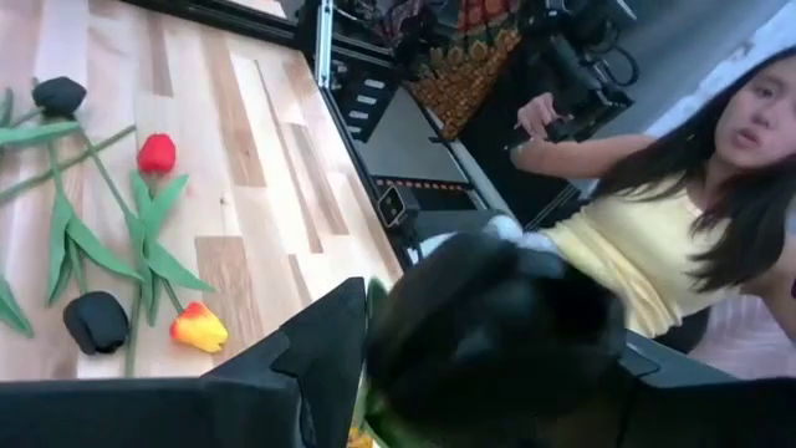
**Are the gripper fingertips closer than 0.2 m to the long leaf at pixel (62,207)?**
no

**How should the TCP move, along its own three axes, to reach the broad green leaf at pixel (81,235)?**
0.274 m to the left, 0.062 m down and 0.207 m forward

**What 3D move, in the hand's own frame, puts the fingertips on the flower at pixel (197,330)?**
0.175 m to the left, 0.131 m down and 0.176 m forward

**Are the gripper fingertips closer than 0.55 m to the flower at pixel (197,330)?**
yes

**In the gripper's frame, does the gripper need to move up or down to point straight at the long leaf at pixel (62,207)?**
down

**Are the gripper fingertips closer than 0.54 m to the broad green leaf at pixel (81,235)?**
yes

